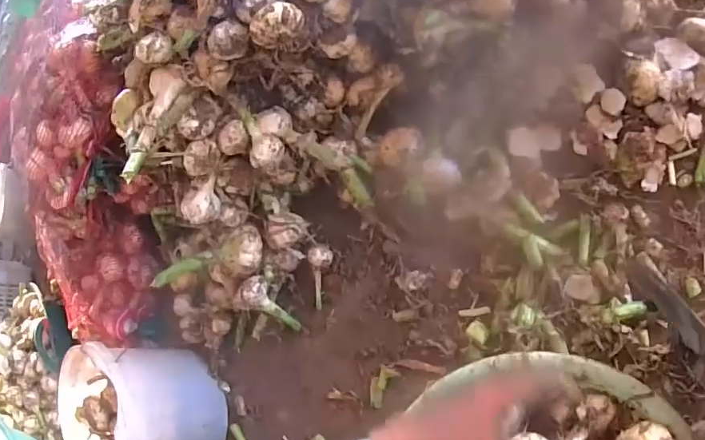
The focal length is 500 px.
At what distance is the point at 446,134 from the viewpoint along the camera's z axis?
2.061 feet

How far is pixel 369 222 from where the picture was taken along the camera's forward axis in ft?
2.200

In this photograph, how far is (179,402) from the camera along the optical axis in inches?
28.29

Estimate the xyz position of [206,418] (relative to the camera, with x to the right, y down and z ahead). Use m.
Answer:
(-0.260, 0.308, 0.755)

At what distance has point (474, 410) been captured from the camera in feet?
0.967

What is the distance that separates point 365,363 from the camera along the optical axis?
647mm

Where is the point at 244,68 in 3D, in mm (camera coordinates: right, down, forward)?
(-147, -195, 607)

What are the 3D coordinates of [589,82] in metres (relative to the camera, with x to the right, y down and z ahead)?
(0.255, -0.167, 0.501)

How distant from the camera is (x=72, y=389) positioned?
0.729 m

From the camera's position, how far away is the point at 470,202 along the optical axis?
58.9 cm

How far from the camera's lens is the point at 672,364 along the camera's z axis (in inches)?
16.72

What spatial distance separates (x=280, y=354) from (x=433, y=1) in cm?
53.5

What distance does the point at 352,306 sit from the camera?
673 mm

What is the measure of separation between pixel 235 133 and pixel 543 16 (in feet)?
1.235
